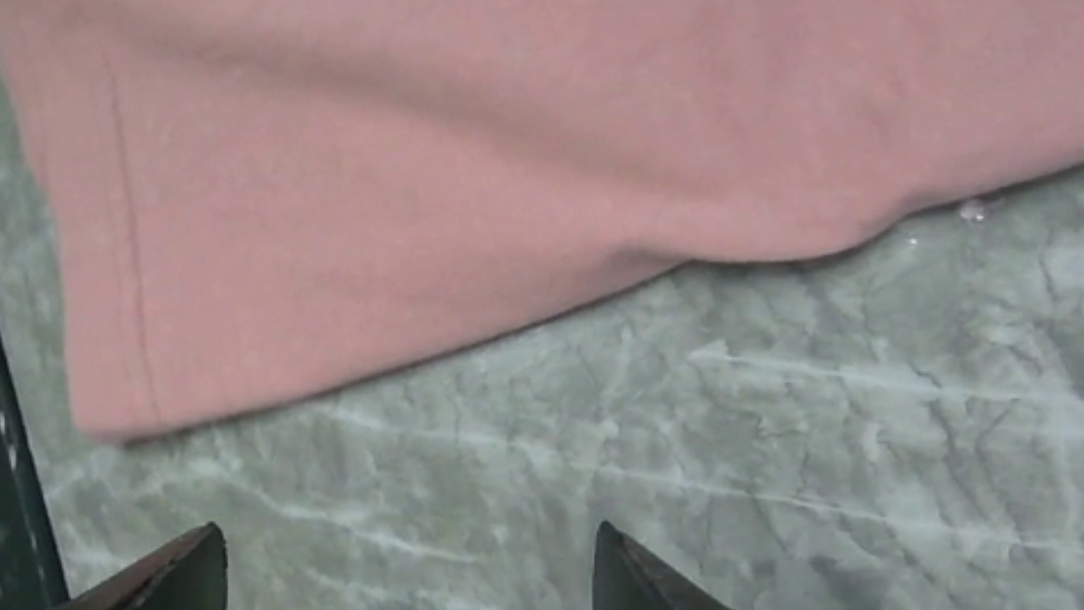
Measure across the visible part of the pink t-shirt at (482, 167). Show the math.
Actual size: about 25.0 cm
Opposite edges: (33, 167), (1062, 167)
Apparent size = 1062 - 33 = 1029 px
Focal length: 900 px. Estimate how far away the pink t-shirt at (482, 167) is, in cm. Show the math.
Depth = focal length * actual size / apparent size = 900 * 25.0 / 1029 = 21.9 cm
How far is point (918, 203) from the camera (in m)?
0.173
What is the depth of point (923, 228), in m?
0.175
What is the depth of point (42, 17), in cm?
25.2
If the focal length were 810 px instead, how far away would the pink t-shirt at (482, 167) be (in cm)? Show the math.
Depth = focal length * actual size / apparent size = 810 * 25.0 / 1029 = 19.7 cm
